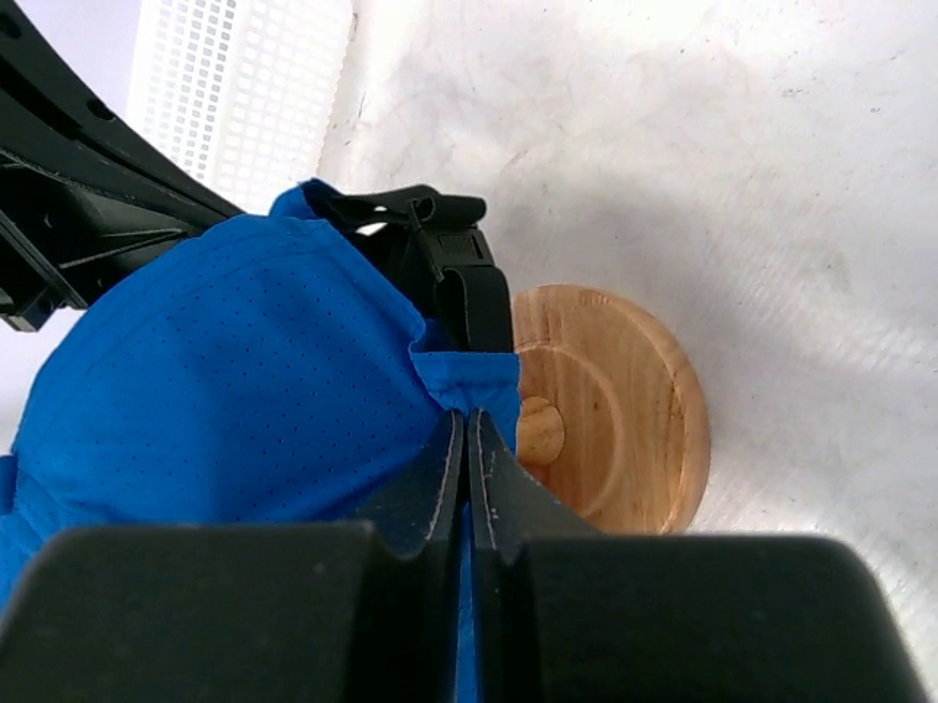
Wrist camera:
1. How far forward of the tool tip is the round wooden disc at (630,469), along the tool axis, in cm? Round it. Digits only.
5
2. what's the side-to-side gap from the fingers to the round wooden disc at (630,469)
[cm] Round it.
7 to the right
